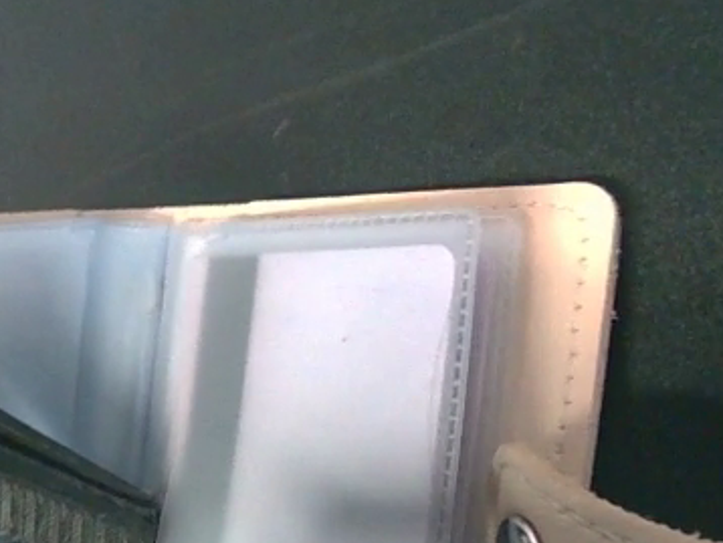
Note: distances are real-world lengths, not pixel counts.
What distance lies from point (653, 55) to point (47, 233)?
0.363 feet

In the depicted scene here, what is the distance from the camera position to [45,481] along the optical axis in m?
0.111

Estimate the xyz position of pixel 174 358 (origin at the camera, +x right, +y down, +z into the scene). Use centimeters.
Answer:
(-3.1, 1.4, 12.8)

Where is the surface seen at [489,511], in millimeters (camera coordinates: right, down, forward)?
(16, 30, 98)

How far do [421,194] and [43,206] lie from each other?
0.301ft

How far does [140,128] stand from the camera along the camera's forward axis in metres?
0.154

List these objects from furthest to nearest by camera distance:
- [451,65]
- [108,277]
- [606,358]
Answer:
[108,277], [451,65], [606,358]

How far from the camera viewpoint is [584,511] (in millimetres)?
90

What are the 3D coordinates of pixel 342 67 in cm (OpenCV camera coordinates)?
(-0.3, -3.2, 13.0)

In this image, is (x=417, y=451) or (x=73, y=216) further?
(x=73, y=216)

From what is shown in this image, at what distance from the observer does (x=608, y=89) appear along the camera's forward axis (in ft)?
0.347

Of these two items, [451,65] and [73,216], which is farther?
[73,216]

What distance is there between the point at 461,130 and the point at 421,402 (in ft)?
0.129

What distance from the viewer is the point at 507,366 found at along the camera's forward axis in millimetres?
101

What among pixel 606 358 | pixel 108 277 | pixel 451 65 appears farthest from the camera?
pixel 108 277

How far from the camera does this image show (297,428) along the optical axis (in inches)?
4.40

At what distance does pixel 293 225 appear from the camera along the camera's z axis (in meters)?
0.122

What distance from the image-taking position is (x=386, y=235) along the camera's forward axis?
0.111m

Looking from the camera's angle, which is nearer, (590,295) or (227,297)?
(590,295)

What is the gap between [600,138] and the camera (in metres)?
0.105

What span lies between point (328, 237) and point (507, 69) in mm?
33

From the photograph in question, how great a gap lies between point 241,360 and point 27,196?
80 mm

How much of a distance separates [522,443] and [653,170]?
3.6cm
